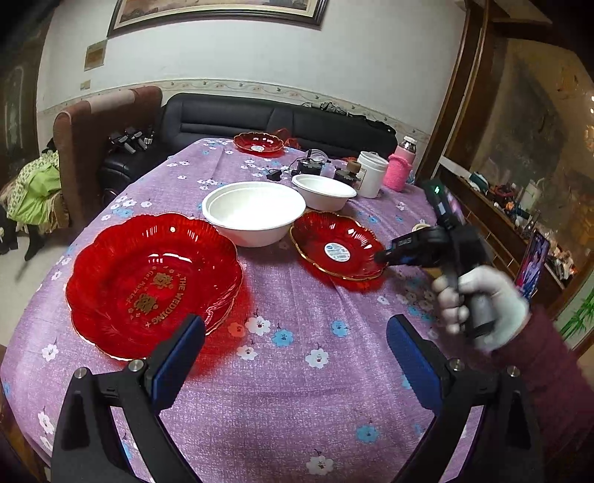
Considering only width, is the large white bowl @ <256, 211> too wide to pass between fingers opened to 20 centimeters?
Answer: No
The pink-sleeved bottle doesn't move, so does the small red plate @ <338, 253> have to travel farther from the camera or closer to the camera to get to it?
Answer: farther
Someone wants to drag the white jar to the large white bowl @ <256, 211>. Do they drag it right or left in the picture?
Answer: left
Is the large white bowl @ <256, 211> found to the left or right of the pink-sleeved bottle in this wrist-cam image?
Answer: left
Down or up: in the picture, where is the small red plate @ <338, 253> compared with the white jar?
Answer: down
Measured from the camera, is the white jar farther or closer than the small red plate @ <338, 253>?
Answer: farther
